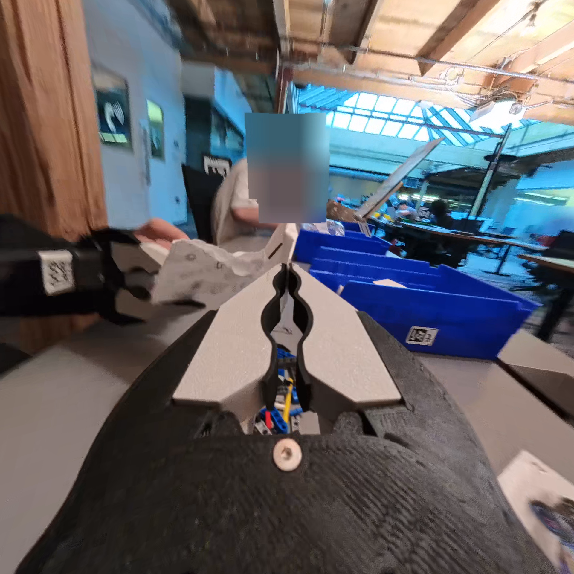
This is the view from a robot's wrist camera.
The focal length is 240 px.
the spot at pixel 138,135 range from camera:
3456 mm.
Euclidean the spot at pixel 238,188–the spot at pixel 138,135:
3491 mm.
distance camera to the spot at pixel 44,373:
231 mm.
distance camera to the spot at pixel 238,188:
1093 mm.
deeper object, the spot at pixel 499,62 vs the spot at pixel 113,329:
The spot at pixel 499,62.
the spot at pixel 166,209 vs the spot at pixel 451,326 nearer:
The spot at pixel 451,326.
